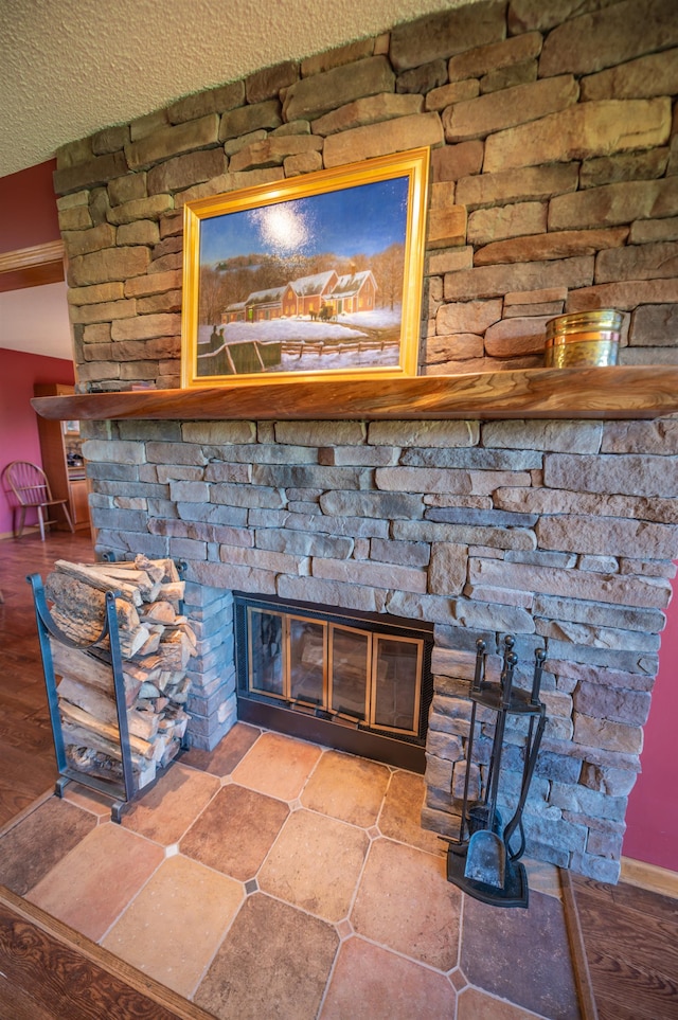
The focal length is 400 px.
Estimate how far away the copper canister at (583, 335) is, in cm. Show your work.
Opposite edges: (545, 338), (620, 338)
Actual span: about 17.4 cm
Apparent span = 620 - 545 = 75 px
Depth = focal length * actual span / apparent span = 400 * 17.4 / 75 = 92.8 cm
